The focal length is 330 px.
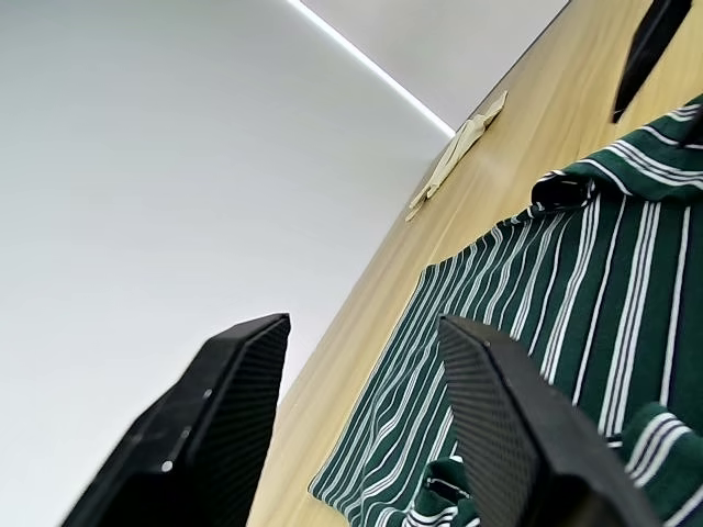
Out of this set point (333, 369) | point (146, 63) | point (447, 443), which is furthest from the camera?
point (146, 63)

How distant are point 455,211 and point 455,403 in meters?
0.492

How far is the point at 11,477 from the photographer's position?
1.688ft

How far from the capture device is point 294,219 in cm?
80.5

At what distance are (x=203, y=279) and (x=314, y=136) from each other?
1.533ft

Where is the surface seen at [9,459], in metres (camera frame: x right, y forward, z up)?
(-0.558, 0.519, -0.285)

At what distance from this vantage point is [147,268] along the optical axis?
657 mm

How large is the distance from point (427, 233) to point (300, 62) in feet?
2.177

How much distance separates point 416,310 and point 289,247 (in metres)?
0.447

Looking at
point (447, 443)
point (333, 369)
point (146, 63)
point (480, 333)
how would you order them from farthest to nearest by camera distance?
point (146, 63) → point (333, 369) → point (447, 443) → point (480, 333)

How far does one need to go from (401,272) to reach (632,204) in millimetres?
381

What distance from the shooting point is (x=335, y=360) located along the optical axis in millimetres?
581

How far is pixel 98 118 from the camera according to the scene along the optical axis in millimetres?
686

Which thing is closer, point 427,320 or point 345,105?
point 427,320

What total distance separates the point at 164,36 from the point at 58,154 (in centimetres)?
37.9

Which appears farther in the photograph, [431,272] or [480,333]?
[431,272]

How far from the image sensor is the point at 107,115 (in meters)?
0.694

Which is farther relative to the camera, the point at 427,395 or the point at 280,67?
the point at 280,67

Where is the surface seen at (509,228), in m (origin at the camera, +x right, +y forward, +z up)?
(0.150, 0.328, 0.053)

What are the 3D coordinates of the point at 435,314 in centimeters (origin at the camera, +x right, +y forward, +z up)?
(8.6, 36.2, -3.5)

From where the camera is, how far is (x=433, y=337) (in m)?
0.341

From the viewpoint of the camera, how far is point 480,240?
0.368 m

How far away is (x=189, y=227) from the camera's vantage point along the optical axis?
0.705 metres
